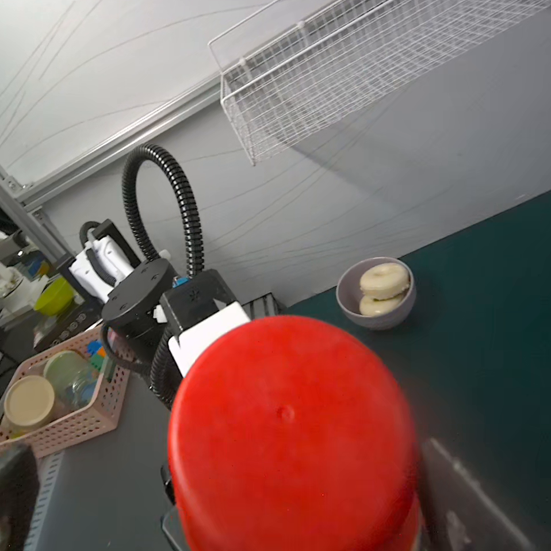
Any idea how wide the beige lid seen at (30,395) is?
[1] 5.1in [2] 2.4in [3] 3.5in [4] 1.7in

3

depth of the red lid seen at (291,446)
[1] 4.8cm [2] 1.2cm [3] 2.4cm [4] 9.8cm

4

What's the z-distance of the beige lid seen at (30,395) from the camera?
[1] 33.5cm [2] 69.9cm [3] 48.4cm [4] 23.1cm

2

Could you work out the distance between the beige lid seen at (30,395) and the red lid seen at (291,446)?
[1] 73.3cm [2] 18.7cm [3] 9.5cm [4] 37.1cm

1

